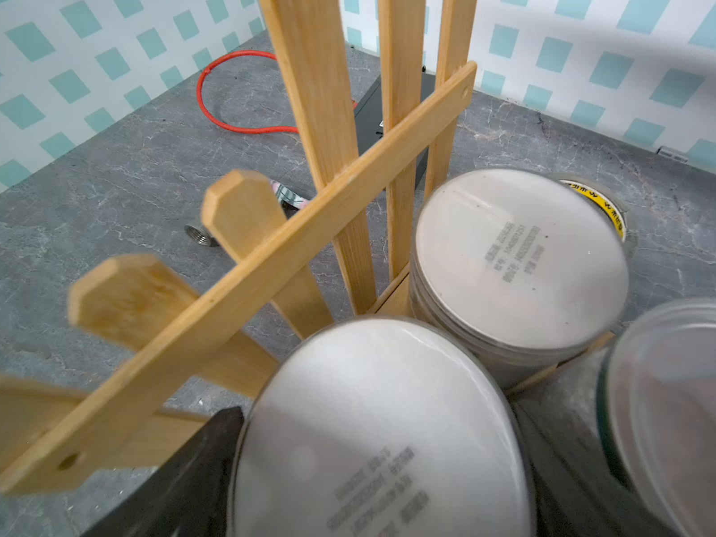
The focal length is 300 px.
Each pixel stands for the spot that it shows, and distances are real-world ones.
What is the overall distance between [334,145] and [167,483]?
0.098 m

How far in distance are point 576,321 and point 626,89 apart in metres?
0.355

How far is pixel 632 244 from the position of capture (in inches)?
9.69

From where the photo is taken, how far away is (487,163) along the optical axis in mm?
311

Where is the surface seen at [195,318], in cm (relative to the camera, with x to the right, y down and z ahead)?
(-5.0, 1.4, 9.6)

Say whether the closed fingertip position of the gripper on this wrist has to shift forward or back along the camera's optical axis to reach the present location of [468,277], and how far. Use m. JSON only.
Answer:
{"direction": "forward", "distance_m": 0.023}

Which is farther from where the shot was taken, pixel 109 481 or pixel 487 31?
pixel 487 31

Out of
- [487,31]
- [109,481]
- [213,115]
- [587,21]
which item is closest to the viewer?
[109,481]

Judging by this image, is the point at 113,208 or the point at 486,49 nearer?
the point at 113,208

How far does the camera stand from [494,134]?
32.9cm

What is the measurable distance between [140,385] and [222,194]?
0.058 meters

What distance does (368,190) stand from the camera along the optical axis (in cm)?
13.1

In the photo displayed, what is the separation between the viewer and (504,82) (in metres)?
0.380

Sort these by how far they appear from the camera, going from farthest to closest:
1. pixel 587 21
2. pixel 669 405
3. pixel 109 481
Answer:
pixel 587 21 → pixel 109 481 → pixel 669 405

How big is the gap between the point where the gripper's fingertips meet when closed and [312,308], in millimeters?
72

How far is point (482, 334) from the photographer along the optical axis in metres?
0.108

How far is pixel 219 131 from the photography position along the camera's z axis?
1.265ft

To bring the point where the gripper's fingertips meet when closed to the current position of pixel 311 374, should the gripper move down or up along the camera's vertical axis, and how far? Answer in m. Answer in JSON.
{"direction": "up", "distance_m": 0.019}

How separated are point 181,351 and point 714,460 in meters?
0.147

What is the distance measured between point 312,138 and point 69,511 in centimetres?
27.5

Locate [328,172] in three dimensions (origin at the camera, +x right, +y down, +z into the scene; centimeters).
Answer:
(-1.1, -3.3, 11.2)

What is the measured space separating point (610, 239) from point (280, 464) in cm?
14.4

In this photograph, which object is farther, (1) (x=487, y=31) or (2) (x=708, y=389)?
(1) (x=487, y=31)

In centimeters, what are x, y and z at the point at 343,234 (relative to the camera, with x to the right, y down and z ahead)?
(-0.6, -1.5, 14.2)

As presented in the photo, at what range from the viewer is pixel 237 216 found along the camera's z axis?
0.092 metres

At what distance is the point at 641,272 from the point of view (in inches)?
9.24

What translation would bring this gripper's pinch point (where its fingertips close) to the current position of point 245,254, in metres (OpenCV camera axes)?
(-0.043, -0.052, 0.006)
